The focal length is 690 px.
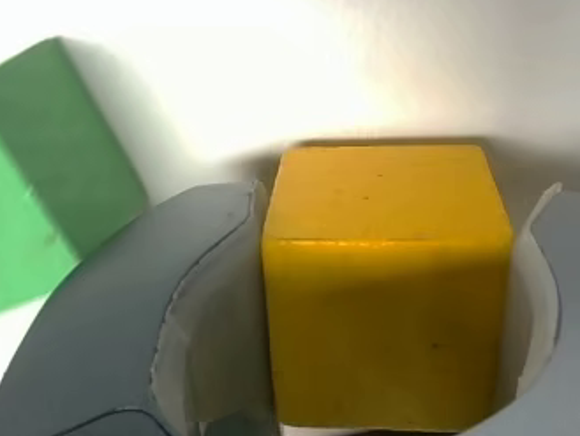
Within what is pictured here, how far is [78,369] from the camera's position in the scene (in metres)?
0.080

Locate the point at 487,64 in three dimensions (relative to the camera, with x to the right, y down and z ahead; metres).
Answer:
(0.040, -0.031, 0.141)

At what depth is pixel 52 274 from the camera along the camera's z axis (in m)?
0.126

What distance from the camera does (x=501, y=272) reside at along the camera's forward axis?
10.6 cm

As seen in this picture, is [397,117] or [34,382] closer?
[34,382]

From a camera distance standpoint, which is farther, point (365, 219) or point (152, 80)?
point (152, 80)

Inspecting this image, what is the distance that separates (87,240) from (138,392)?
0.195ft

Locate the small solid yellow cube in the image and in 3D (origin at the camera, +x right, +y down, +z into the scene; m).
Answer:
(390,279), at (0.016, 0.010, 0.108)

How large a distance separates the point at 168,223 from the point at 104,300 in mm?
21

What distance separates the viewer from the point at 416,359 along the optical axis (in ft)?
0.376

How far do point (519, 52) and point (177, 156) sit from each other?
2.97 inches

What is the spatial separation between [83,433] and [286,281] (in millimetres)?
46

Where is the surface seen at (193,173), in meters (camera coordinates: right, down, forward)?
(-0.022, -0.010, 0.158)

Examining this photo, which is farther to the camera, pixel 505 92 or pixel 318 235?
pixel 505 92

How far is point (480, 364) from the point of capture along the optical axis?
114 millimetres

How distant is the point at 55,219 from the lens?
123mm

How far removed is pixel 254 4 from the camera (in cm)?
14.0

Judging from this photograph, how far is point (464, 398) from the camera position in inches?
4.62
